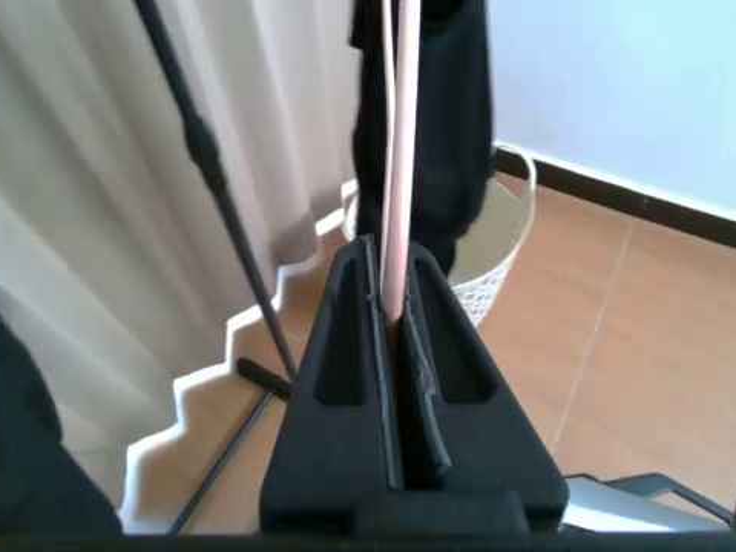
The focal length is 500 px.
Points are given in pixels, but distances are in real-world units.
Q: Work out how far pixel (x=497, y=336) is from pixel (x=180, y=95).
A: I'd say 1.026 meters.
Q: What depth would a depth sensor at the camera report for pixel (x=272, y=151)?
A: It's roughly 1.114 meters from the lens.
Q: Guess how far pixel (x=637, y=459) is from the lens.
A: Pixel (x=637, y=459) sits about 1.121 meters away.
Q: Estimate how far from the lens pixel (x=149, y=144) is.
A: 0.863 meters or so.
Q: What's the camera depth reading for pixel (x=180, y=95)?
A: The camera is 0.505 meters from pixel (x=180, y=95).
